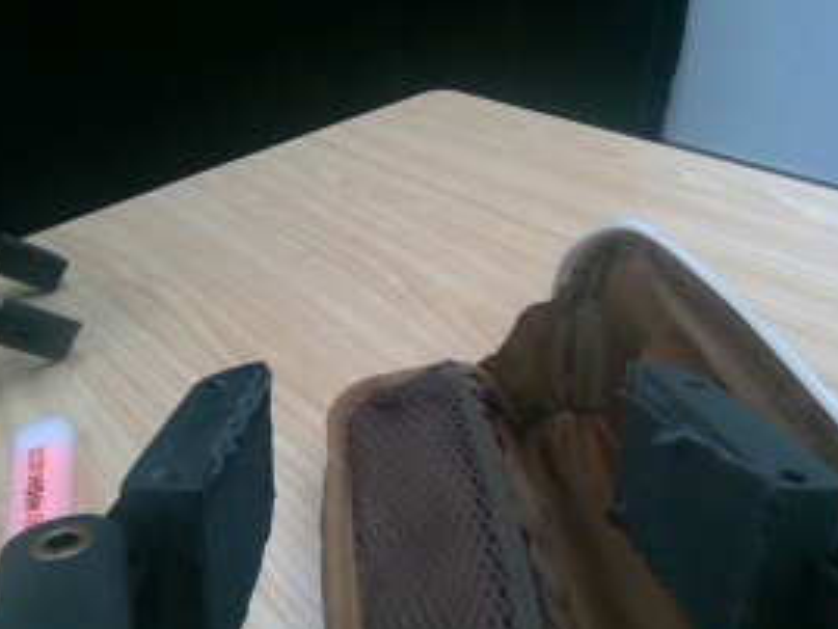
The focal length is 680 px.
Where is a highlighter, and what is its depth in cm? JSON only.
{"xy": [42, 443], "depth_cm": 29.4}
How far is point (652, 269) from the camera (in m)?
0.189
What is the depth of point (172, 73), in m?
0.709
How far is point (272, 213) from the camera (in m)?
0.486
